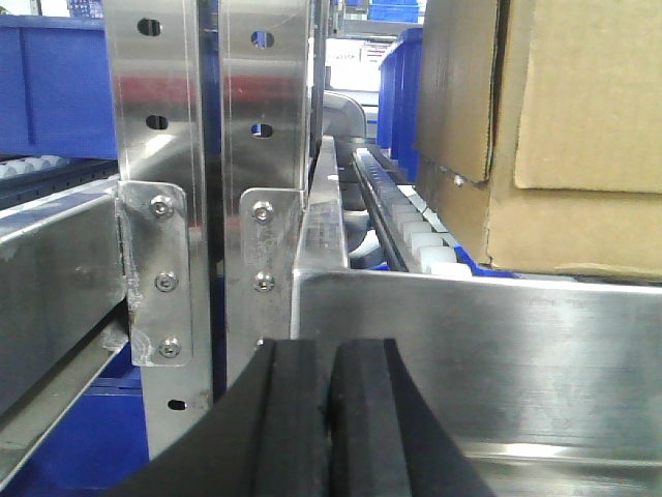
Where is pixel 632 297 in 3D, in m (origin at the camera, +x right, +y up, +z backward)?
(0.118, -0.027, -0.194)

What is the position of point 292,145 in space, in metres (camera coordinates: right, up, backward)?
(-0.016, 0.046, -0.293)

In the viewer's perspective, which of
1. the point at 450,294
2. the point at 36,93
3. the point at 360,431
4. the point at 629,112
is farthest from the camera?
the point at 36,93

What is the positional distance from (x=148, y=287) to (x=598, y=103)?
0.264 m

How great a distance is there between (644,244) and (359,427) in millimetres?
242

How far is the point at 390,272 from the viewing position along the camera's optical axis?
0.616ft

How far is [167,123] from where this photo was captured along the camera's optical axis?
0.282 metres

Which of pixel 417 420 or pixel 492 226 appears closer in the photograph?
pixel 417 420

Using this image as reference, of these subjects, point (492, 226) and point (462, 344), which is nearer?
point (462, 344)

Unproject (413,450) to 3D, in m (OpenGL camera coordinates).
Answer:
(0.014, -0.033, -0.075)

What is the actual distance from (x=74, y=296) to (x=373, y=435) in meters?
0.240

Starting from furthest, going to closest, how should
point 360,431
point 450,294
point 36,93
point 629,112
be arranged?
point 36,93 → point 629,112 → point 450,294 → point 360,431

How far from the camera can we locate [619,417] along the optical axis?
19.9 cm

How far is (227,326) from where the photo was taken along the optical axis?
33.8cm

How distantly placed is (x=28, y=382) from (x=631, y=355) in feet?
0.862

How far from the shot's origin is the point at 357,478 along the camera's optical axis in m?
0.068

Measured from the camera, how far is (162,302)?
321 millimetres

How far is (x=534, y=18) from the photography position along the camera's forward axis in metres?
0.233

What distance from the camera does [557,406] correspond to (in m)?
0.198

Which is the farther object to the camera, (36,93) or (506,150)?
(36,93)

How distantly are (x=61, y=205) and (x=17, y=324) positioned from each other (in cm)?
6.2

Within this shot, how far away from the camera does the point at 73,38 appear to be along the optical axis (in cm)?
61.4

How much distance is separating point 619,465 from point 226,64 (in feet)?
0.850
